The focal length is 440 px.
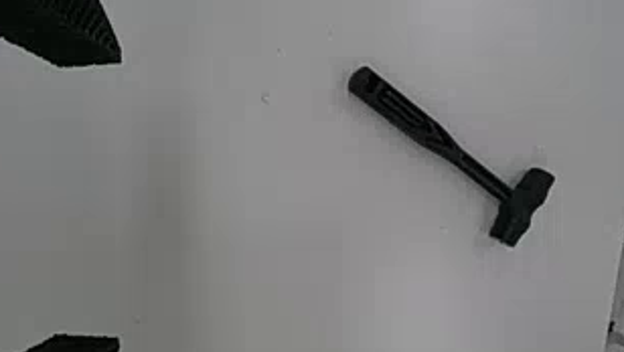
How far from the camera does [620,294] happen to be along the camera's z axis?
1.654 m

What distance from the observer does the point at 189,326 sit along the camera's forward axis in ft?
1.005

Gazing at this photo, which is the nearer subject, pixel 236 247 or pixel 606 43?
pixel 236 247

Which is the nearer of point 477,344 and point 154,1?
point 154,1

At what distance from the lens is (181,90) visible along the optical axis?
28.3 centimetres

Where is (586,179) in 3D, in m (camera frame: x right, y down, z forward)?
(0.258, 0.004, 0.429)

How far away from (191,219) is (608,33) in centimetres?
39.6

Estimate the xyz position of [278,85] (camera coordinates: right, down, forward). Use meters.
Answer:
(-0.024, -0.062, 0.307)

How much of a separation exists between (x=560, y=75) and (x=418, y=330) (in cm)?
25.5

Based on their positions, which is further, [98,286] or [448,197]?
[448,197]

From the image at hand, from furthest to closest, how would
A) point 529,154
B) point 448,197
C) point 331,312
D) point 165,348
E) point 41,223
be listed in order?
1. point 529,154
2. point 448,197
3. point 331,312
4. point 165,348
5. point 41,223

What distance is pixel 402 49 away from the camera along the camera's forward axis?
1.108 ft

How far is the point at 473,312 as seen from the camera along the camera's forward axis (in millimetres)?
403

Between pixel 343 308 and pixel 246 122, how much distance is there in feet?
0.551

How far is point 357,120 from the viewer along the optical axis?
0.333 m

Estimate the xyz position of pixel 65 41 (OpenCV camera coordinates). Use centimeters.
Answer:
(-8.2, -4.5, 14.3)

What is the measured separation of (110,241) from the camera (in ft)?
0.915

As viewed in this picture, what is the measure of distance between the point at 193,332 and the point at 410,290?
0.596ft

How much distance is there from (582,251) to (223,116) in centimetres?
37.4

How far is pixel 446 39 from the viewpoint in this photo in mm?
351

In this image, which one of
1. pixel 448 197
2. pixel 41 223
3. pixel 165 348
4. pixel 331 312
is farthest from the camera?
pixel 448 197

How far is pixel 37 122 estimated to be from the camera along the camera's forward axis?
25.5 centimetres

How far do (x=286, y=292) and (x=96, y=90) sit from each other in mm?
193
